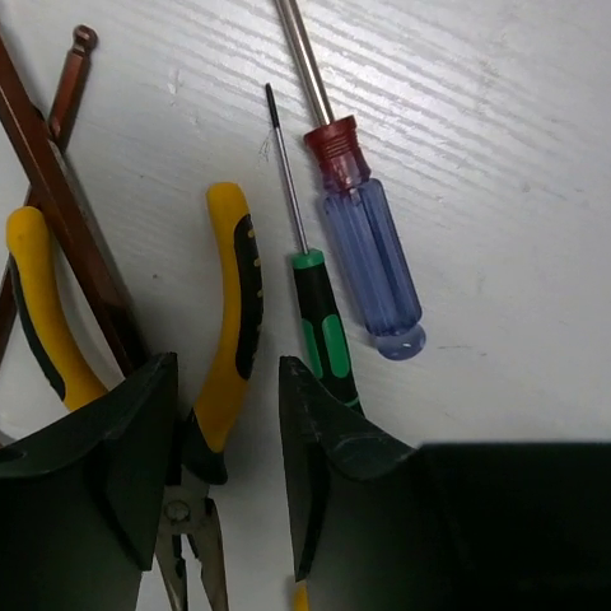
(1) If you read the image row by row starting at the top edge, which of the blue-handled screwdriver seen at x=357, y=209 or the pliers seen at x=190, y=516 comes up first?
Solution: the blue-handled screwdriver
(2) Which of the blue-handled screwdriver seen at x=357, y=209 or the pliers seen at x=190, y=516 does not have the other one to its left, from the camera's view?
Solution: the pliers
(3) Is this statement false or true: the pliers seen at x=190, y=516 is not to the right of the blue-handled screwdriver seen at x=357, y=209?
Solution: true
